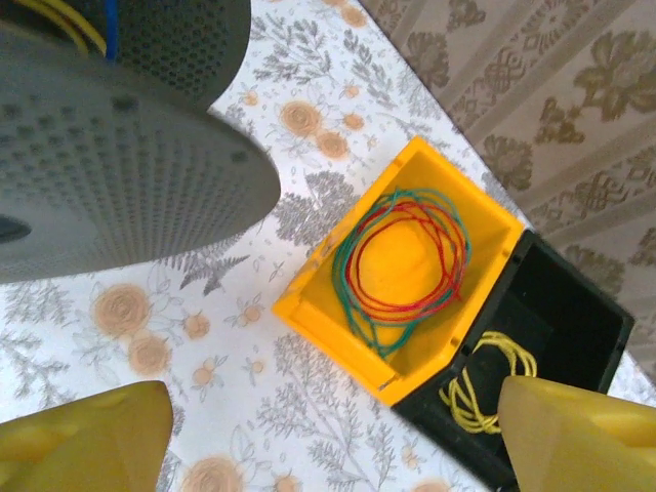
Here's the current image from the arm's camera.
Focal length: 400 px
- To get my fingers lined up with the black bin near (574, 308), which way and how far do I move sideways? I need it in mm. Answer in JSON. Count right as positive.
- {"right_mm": 220}
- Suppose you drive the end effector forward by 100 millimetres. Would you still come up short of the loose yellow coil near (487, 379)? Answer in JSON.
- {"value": true}
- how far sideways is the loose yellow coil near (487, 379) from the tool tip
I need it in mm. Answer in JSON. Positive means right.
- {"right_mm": 143}
